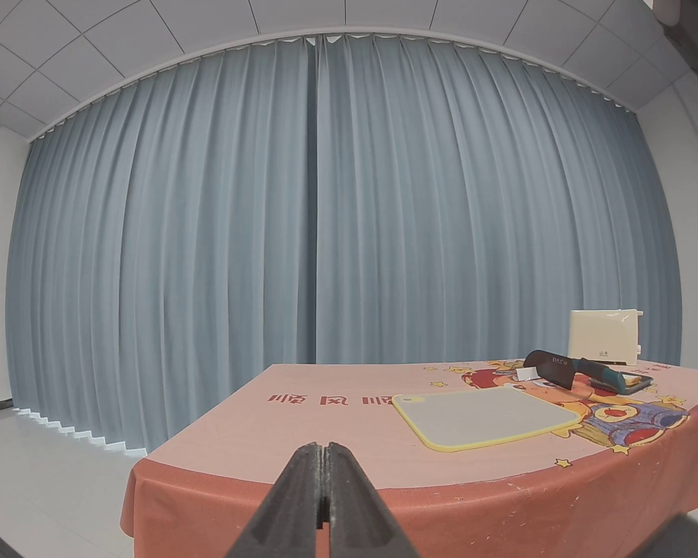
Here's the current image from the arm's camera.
Prompt: Pick the nearer of the spot at (321, 179) and the spot at (173, 487).
Response: spot at (173, 487)

Prompt: Roughly how far is the spot at (155, 209) from the spot at (494, 169) in the actual scene? [feet] Leave out the unit.
Response: 7

Prompt: Where along the depth axis is the spot at (181, 260), counting from the camera? [feet] Leave out the unit.
Response: 4

Prompt: Taking 9 feet as the threshold, is the spot at (494, 169) beyond it from the camera?
Response: nope

Prompt: So is the spot at (276, 154) further from the camera than 3.1 feet, would you say?
Response: yep

Prompt: Where along the depth axis is the spot at (260, 263), counting from the camera? [feet] Leave out the unit.
Response: 4

Prompt: Judging from the image, how far is the spot at (321, 179) from the spot at (276, 154)? [feet] Leave out the unit.
Response: 1

Prompt: How far away from the viewer does the spot at (155, 209) sit? [feet] Leave out the unit.
Response: 4

